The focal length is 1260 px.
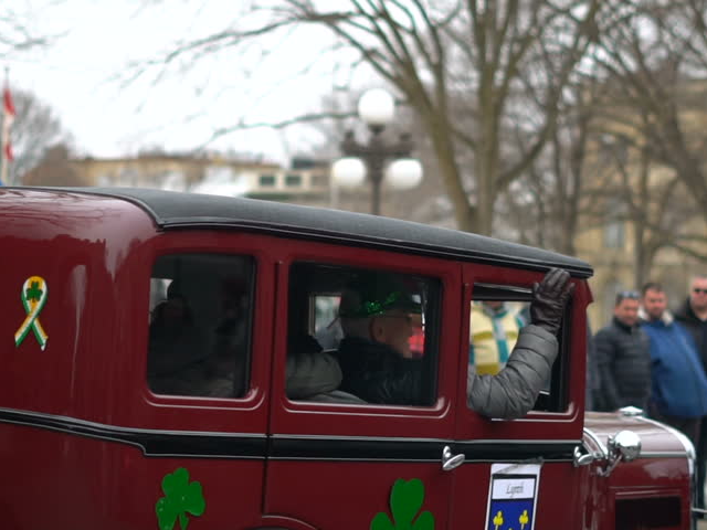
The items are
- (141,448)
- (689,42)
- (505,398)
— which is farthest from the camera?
(689,42)

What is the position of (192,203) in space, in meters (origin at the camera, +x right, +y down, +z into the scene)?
(-0.51, -0.19, 3.99)

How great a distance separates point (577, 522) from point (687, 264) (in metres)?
47.5

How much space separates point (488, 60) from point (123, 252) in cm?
1528

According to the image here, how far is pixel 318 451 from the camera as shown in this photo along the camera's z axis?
413 cm

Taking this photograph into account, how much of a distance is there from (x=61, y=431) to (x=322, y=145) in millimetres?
34112

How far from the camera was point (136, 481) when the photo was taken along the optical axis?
3692mm

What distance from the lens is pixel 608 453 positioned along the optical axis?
5.31m

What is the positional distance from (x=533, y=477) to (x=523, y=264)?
83cm

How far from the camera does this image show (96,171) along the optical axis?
3747 centimetres

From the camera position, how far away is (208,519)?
3844 mm

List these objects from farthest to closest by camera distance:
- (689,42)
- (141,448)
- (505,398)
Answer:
(689,42) → (505,398) → (141,448)

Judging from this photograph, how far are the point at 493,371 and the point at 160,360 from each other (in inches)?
161

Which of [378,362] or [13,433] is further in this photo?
[378,362]

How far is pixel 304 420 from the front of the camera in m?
4.10

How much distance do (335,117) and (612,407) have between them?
489 inches

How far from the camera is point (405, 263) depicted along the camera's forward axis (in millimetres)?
4443

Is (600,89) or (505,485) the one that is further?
(600,89)

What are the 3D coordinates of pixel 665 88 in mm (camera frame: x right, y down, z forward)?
(6183, -3491, 25096)

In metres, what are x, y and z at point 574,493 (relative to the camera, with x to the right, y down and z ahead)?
(0.89, 0.92, 5.09)

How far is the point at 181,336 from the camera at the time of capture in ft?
13.3

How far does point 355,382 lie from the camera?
4551 millimetres
